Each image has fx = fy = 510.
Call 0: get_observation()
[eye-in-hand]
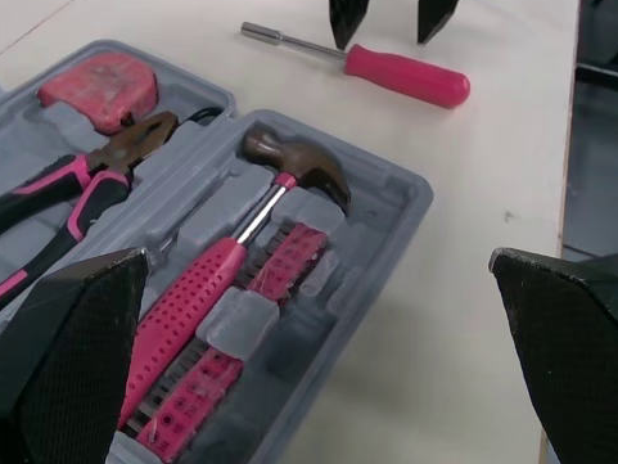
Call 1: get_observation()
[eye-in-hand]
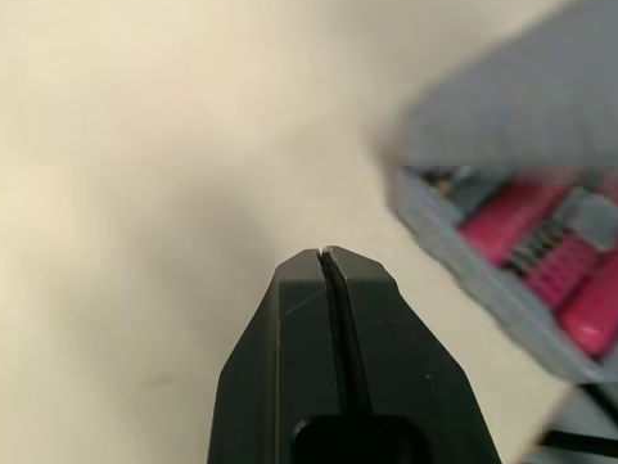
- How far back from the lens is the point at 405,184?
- around 21.5 cm
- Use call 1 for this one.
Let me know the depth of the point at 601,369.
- around 20.8 cm
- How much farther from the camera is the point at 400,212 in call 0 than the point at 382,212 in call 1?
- 6.0 cm
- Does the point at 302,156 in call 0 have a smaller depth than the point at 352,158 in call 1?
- no
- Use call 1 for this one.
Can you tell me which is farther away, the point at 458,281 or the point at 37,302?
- the point at 458,281
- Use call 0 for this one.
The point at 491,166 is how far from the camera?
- around 32.7 cm
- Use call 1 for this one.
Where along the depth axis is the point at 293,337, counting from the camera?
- around 6.6 cm
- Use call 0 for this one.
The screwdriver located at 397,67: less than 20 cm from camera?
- no
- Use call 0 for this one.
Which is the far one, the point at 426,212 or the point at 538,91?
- the point at 538,91
